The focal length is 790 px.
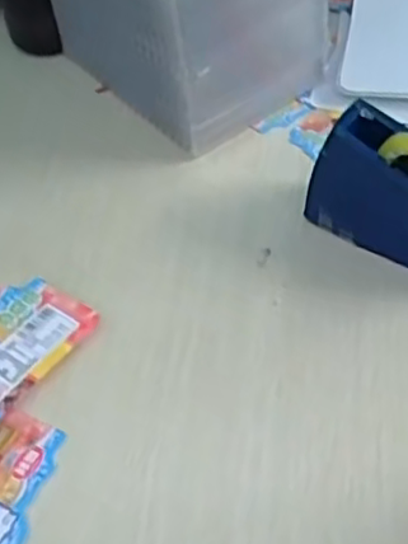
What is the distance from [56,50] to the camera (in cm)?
71.7

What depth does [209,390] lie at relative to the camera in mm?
498

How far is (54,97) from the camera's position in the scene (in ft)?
2.323

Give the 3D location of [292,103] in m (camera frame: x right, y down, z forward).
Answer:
(0.076, -0.145, 0.666)

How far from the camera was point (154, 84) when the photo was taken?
618 millimetres

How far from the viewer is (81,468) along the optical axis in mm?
467

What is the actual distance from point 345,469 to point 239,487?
0.204 feet

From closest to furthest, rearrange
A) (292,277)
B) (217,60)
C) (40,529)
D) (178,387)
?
(40,529), (178,387), (292,277), (217,60)

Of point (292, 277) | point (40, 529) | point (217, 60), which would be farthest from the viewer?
point (217, 60)

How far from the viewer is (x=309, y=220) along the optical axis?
0.573 meters

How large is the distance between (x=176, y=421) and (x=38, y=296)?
0.132 meters

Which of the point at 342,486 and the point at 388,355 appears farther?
the point at 388,355

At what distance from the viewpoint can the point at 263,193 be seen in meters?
0.607

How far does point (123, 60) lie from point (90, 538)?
37.2cm

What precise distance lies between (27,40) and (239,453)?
0.446 meters

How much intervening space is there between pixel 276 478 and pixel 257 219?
0.680 ft

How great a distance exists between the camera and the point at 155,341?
0.521 m

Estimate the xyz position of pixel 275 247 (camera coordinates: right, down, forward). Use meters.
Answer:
(0.052, -0.018, 0.568)

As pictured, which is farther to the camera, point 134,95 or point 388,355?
point 134,95

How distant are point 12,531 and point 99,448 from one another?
64mm

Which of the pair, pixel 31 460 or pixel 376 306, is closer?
pixel 31 460

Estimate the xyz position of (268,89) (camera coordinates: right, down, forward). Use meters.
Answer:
(0.055, -0.155, 0.657)

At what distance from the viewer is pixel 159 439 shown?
0.474 meters
